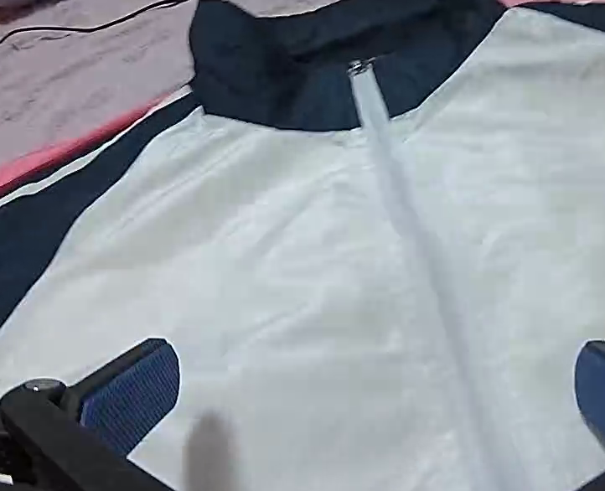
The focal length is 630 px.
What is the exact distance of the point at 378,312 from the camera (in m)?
0.191

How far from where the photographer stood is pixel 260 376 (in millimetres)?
187

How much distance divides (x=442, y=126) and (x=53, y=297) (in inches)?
6.98

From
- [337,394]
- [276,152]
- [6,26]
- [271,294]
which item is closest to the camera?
[337,394]

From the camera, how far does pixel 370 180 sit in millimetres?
244

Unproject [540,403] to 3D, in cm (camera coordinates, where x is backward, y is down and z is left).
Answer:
(-14.9, 4.1, -6.0)

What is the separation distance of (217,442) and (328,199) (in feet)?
0.353

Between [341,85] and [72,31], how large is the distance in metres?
0.469

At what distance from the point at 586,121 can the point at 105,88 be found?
0.383 metres

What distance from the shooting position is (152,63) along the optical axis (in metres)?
0.490

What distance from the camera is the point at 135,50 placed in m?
0.529

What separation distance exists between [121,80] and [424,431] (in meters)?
0.414

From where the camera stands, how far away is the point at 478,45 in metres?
0.289

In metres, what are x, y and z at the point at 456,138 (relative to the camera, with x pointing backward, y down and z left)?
(-0.246, -0.043, -0.062)

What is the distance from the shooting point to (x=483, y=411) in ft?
0.507

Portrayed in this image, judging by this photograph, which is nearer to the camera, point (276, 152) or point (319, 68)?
point (276, 152)

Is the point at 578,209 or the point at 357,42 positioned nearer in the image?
the point at 578,209

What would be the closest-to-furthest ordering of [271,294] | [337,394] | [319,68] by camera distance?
1. [337,394]
2. [271,294]
3. [319,68]

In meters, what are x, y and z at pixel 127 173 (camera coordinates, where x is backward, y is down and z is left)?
(-0.303, -0.034, 0.087)

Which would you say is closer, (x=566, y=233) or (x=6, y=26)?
(x=566, y=233)

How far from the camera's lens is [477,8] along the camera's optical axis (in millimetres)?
305

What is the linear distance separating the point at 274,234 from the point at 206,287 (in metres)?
0.033

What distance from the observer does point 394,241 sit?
212 millimetres
